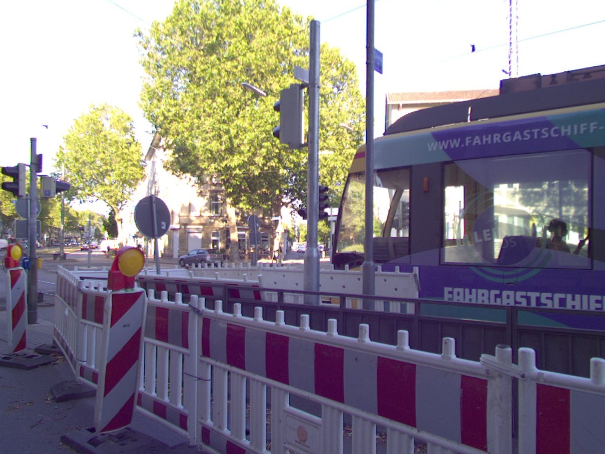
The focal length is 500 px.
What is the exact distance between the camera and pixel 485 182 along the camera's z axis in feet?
19.4

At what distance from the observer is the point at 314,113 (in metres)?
4.85

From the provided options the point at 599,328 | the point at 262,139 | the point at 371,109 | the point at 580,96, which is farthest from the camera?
the point at 262,139

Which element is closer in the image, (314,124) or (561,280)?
(314,124)

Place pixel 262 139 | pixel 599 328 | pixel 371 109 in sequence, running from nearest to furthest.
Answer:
pixel 371 109, pixel 599 328, pixel 262 139

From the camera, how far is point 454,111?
21.1 ft

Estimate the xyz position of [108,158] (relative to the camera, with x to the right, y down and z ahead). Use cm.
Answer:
(-2262, -769, 5710)

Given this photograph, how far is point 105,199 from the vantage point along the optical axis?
2280 inches

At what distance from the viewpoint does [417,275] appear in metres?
5.81

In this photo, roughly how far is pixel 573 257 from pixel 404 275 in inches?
69.2

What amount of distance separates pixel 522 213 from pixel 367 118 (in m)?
2.40

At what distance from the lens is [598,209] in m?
5.30

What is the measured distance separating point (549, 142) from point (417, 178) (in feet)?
5.06

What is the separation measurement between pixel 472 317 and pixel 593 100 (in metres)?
2.67

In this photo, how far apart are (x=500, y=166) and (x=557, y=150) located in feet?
1.96

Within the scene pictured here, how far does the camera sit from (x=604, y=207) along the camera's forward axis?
529 centimetres

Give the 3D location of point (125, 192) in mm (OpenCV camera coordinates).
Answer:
(-22057, -4211, 61111)

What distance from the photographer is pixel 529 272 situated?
5612 mm

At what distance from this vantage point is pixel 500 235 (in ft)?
19.0

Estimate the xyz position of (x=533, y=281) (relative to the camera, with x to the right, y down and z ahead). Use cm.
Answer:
(255, 59, 562)

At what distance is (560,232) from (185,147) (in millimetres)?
31861

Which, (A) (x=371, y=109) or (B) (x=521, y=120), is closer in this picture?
(A) (x=371, y=109)

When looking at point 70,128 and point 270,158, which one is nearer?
point 270,158
